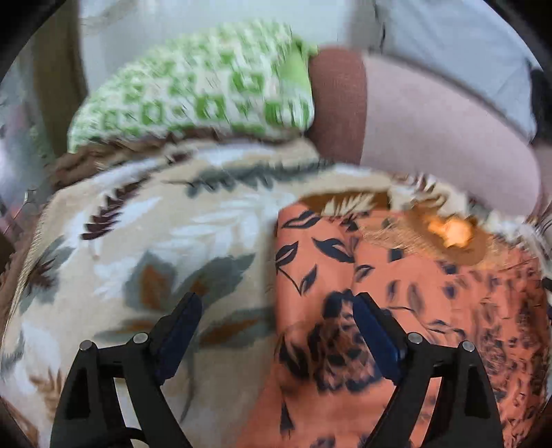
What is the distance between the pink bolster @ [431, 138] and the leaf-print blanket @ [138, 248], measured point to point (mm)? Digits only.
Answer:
470
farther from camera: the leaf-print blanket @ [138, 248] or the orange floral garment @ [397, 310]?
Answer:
leaf-print blanket
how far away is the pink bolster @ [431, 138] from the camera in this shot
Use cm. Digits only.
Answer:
27.3
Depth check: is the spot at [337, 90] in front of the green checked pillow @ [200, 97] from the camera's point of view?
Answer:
No.
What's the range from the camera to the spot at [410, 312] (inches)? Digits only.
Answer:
5.1
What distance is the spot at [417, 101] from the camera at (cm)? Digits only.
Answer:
25.5
